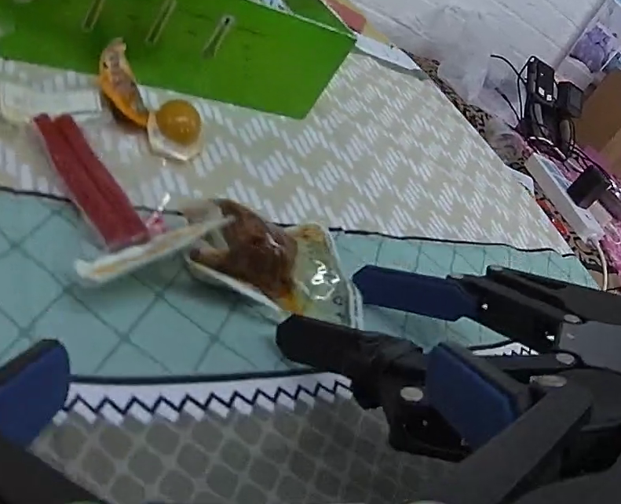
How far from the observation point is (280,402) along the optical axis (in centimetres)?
21.5

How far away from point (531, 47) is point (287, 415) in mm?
1399

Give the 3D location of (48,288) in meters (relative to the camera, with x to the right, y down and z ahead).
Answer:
(-0.090, 0.014, 0.188)

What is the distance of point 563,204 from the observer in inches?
35.98

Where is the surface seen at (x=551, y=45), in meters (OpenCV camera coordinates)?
(0.644, -0.526, 1.378)

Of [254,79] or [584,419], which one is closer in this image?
[584,419]

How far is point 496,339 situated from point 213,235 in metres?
0.191

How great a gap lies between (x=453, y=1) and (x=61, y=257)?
45.02 inches

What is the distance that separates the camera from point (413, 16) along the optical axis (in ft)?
3.692

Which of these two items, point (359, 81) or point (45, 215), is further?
point (359, 81)

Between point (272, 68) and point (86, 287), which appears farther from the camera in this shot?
point (272, 68)

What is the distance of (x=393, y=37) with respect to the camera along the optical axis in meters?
1.147

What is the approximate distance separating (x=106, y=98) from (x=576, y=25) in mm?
1447

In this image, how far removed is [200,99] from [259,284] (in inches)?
5.86

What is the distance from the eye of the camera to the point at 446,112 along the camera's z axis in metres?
0.625

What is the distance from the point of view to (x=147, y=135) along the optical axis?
28.3 cm

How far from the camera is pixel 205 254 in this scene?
227 millimetres

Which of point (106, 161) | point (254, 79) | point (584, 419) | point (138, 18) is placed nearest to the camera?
point (584, 419)

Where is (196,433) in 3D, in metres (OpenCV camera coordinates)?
(-0.037, 0.061, 0.185)

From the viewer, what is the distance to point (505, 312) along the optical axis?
25.2 centimetres

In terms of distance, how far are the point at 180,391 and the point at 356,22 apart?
60.5 cm

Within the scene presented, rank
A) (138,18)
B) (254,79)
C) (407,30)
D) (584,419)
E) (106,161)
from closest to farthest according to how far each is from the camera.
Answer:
(584,419) → (106,161) → (138,18) → (254,79) → (407,30)

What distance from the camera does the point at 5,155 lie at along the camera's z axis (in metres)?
0.217
